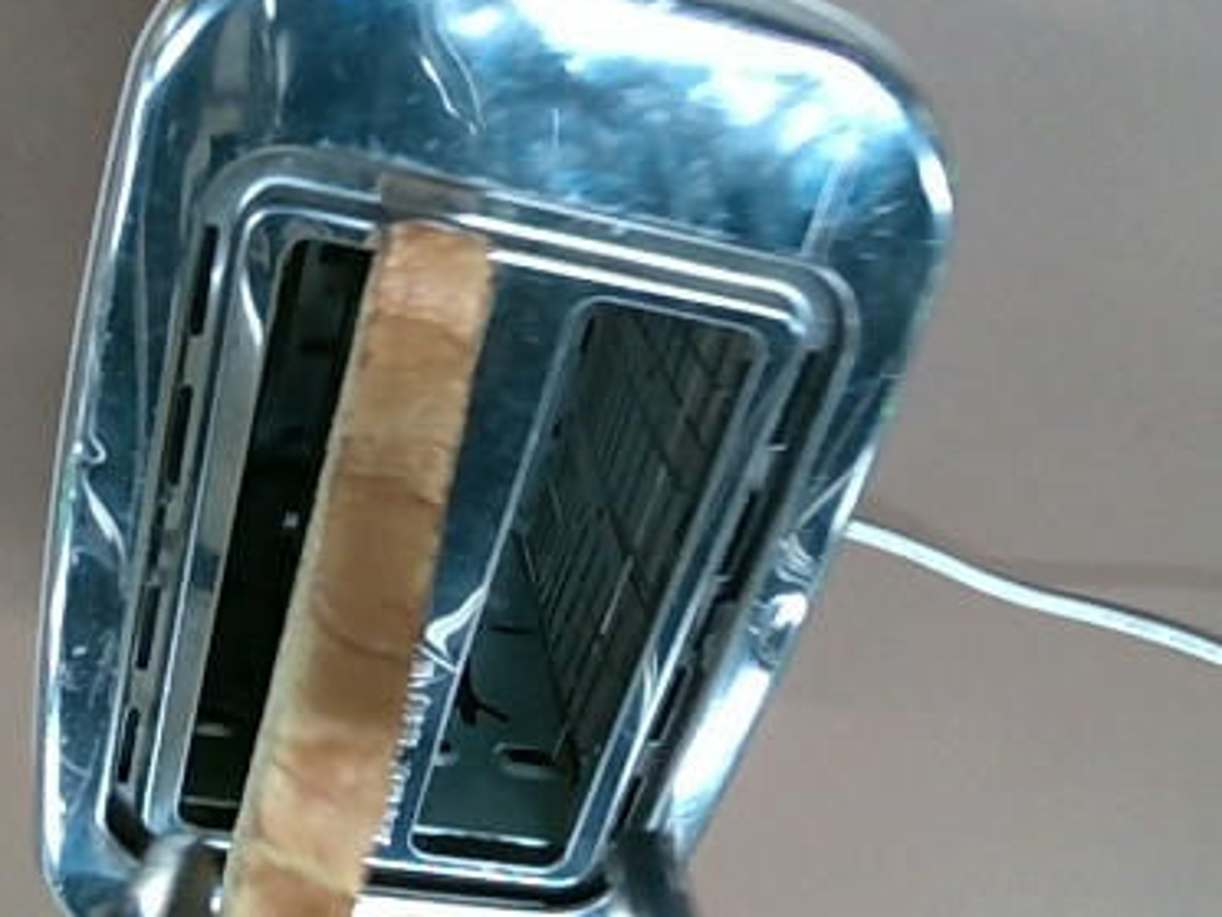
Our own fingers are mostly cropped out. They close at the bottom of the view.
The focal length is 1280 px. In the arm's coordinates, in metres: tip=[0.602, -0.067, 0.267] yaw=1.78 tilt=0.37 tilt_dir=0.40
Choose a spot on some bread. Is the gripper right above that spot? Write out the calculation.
Bread: at (359, 603)
Spot straight below the gripper: (405, 766)
Gap right in the image ≈ -0.006 m
Gap up in the image ≈ 0.019 m
Image right, in the arm's axes = (cos(yaw), sin(yaw)) = (cos(1.78), sin(1.78)) = (-0.208, 0.978)
Image up, in the arm's axes = (-sin(yaw), cos(yaw)) = (-0.978, -0.208)
Move = gap right × image right + gap up × image up = -0.006 × (-0.208, 0.978) + 0.019 × (-0.978, -0.208) = (-0.017, -0.010) m
Target = tip + move = (0.602, -0.067) + (-0.017, -0.010) = (0.585, -0.077) m
Distance to move = √((-0.017)² + (-0.010)²) = 0.01972 m
Lined up (within 0.02 m)? 0.01972 < 0.02, so yes
